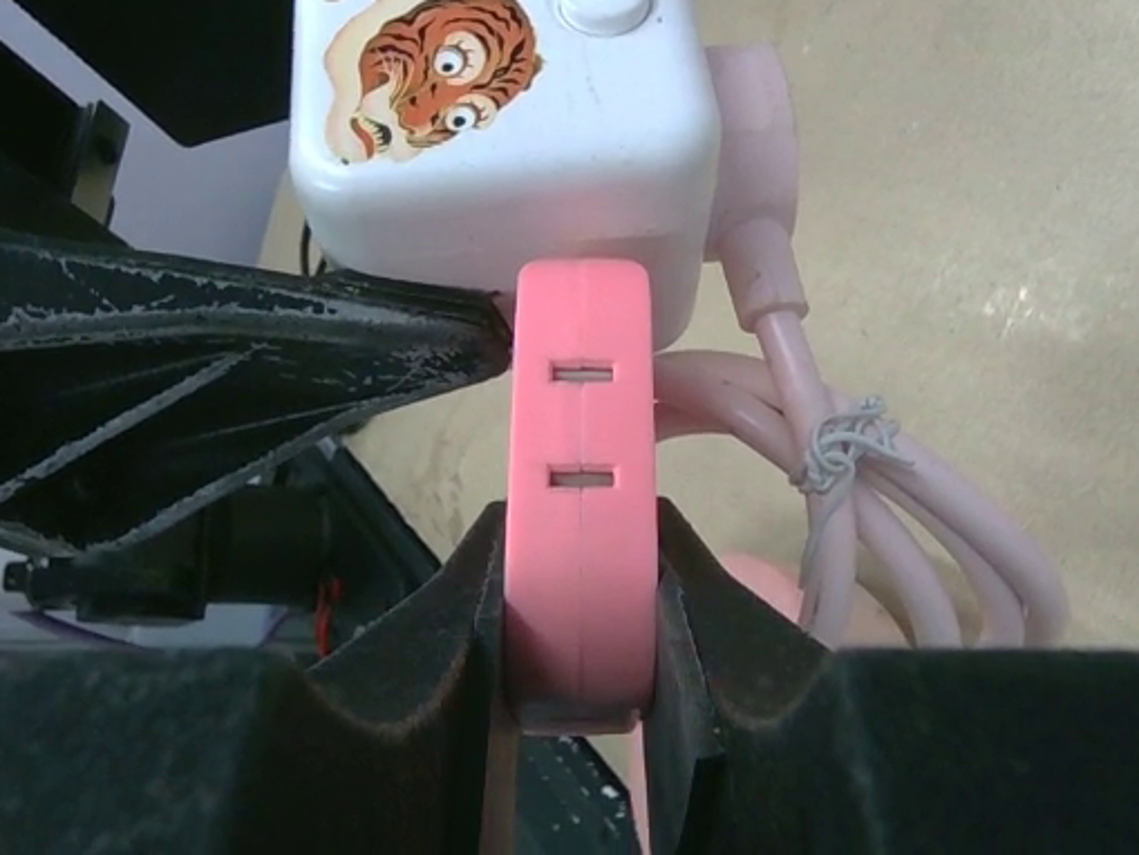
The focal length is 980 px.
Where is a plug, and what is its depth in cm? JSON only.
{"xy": [580, 455], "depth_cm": 10.8}
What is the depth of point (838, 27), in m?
0.318
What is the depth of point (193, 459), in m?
0.152
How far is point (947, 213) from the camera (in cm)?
27.4
